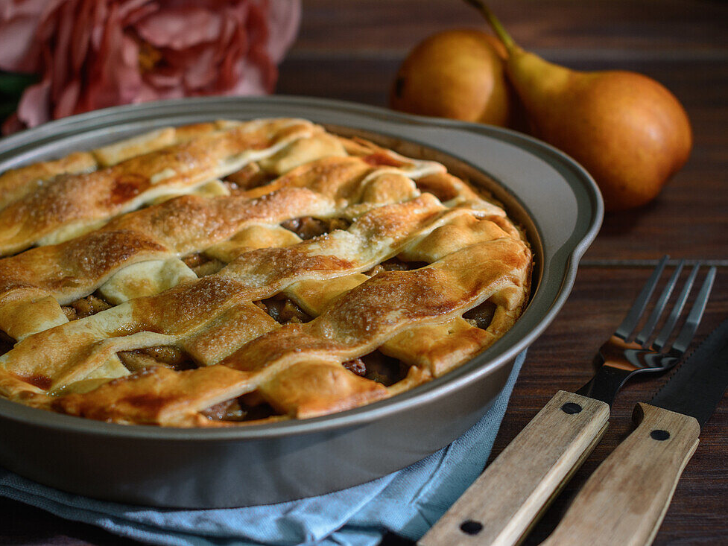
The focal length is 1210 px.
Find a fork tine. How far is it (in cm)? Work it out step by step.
Position in the image: (694, 314)
Endpoints: (679, 351), (714, 267)
Apparent span = sqrt((714 - 679)^2 + (351 - 267)^2) = 91 px
Actual span ≈ 4.1 cm
Depth = focal length * actual span / apparent span = 1210 * 4.1 / 91 = 54.5 cm
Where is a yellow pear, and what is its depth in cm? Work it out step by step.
Position in the image: (455, 79)
Endpoints: (395, 77), (505, 80)
Apparent span = sqrt((505 - 395)^2 + (80 - 77)^2) = 110 px
Actual span ≈ 6.0 cm
Depth = focal length * actual span / apparent span = 1210 * 6.0 / 110 = 66.0 cm
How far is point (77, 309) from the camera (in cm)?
51.6
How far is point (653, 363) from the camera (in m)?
0.52
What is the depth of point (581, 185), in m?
0.55
